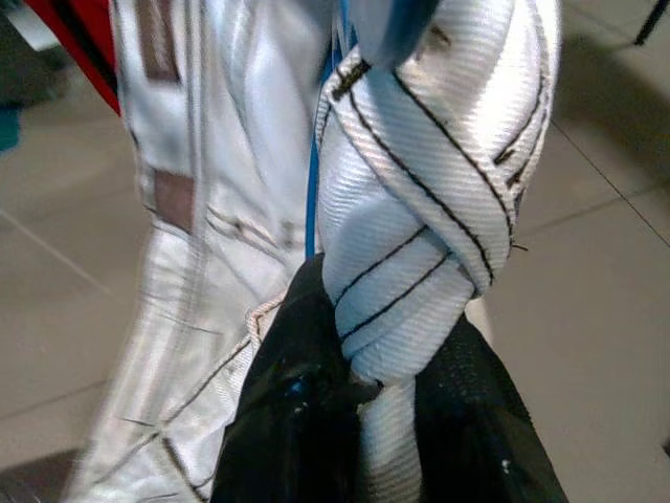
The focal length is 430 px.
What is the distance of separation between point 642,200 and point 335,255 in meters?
1.107

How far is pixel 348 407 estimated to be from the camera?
0.061 metres

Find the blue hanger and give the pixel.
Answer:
(383, 20)

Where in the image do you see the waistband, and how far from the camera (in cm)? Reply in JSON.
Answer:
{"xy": [420, 209], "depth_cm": 5.6}

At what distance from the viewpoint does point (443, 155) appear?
5.6 cm

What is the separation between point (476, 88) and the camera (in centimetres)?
5.7

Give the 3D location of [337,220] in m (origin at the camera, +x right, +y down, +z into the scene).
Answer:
(0.000, -0.004, 0.062)

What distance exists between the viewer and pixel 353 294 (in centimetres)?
6.2

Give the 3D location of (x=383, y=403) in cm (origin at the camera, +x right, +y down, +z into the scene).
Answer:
(0.7, 2.3, 6.1)

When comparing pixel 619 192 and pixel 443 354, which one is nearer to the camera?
pixel 443 354

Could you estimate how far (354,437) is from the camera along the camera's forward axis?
0.062 meters

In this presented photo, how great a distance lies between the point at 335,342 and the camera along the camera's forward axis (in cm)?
6.2

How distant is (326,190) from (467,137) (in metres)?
0.021

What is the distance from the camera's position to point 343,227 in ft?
0.201

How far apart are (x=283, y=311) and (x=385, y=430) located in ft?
0.080

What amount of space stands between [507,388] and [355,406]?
0.022 meters

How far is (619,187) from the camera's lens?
3.117 feet

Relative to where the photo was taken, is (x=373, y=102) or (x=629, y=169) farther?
(x=629, y=169)
